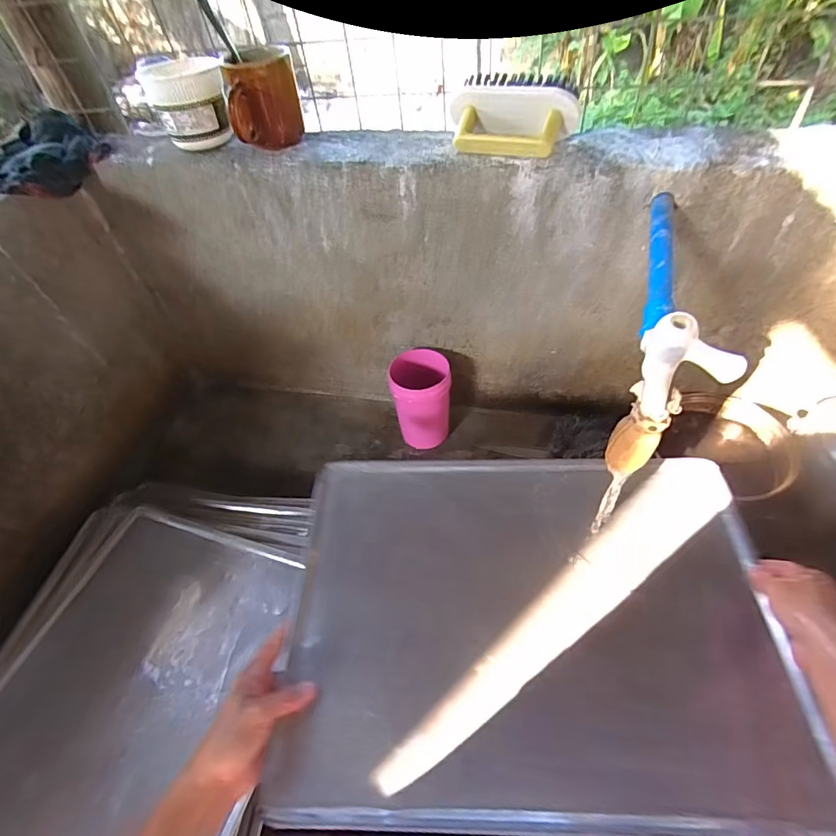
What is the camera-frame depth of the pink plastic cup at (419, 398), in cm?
71.9
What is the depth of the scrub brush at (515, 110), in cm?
49.7
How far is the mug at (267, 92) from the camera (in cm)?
54.9
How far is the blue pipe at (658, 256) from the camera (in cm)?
43.5
